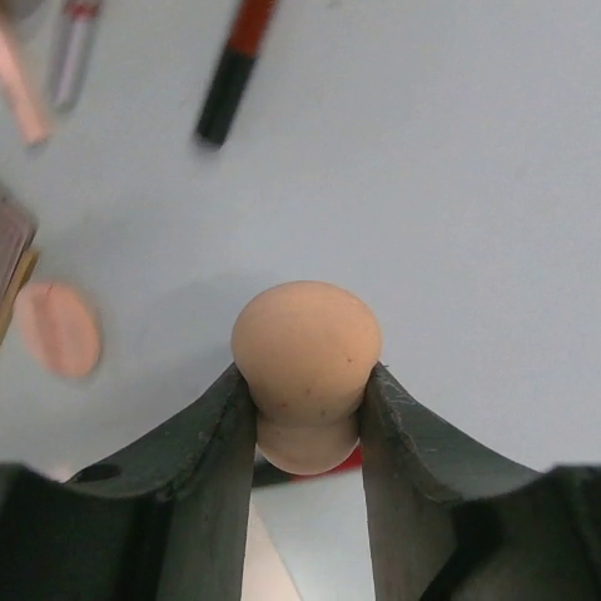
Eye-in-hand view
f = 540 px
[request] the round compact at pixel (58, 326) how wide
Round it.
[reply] Approximately 2 inches.
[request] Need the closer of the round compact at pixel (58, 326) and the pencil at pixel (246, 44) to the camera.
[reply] The pencil.
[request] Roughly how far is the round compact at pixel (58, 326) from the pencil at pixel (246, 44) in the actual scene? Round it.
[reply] Approximately 7 inches.
